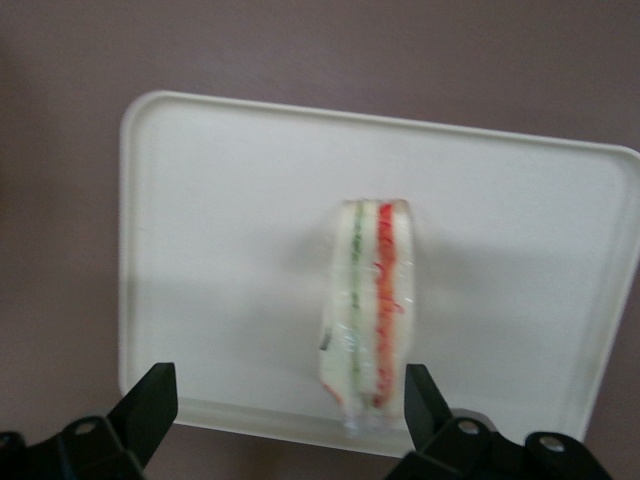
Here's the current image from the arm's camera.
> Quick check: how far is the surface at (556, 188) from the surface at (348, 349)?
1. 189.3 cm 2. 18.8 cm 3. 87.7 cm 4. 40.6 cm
2
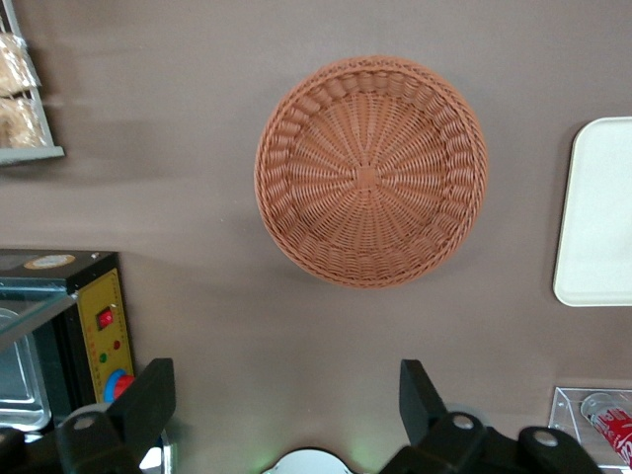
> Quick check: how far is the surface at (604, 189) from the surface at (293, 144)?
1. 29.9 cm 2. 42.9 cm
2
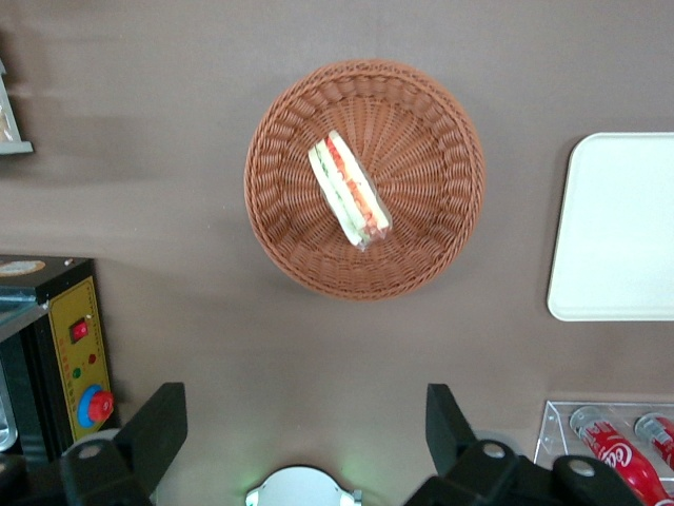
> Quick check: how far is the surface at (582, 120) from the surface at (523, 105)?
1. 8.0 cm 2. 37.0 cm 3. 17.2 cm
1
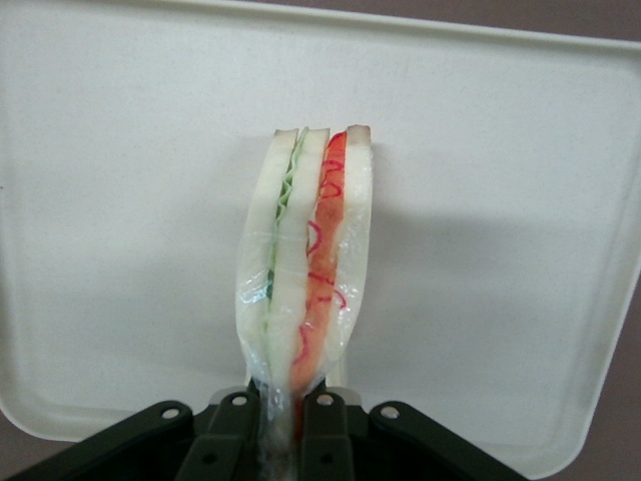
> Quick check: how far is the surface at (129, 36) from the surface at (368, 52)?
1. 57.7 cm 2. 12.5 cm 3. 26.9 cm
2
